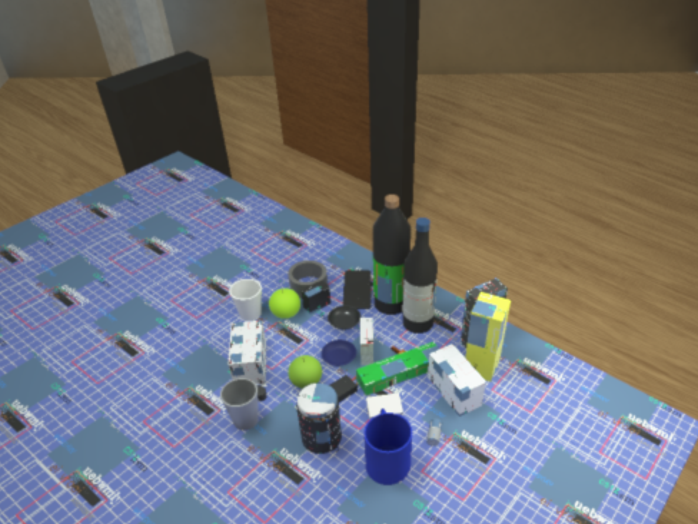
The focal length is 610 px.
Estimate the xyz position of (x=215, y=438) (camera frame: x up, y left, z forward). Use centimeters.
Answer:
(-35.8, 26.6, 125.2)

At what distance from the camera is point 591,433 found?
3.953 ft

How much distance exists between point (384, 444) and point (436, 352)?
0.23 m

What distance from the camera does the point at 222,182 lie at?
6.560 ft

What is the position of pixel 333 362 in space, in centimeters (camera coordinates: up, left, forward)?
(-23.1, 3.2, 138.8)

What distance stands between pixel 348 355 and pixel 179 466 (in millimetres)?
418

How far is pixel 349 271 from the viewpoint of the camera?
1629 mm

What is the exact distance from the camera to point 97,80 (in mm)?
2668

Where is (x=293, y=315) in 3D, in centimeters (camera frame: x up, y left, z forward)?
(-13.3, 12.9, 149.9)

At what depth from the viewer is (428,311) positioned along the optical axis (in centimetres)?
141.1

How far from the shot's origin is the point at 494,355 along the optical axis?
1.27m

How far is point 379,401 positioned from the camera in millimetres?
1273

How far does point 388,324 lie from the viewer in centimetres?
148.1

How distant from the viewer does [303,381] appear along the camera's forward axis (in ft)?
4.26

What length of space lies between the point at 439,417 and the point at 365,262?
54.0 centimetres
